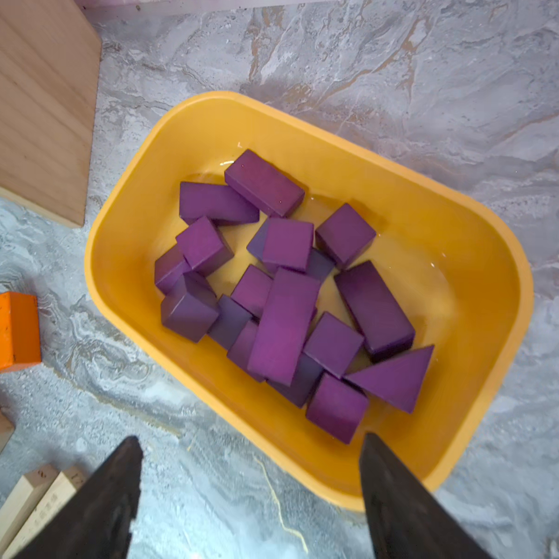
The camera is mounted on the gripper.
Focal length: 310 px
how big is the yellow storage bin at column 445, row 253 lengthwise
Answer:
24.5 centimetres
What distance is the orange block at column 10, row 323 from the camera at?
Answer:
26.2 centimetres
Quick check: width of the yellow storage bin at column 445, row 253?
Answer:
16.4 centimetres
I want to know how far the yellow storage bin at column 445, row 253 is from the camera.
Answer:
20.7 centimetres
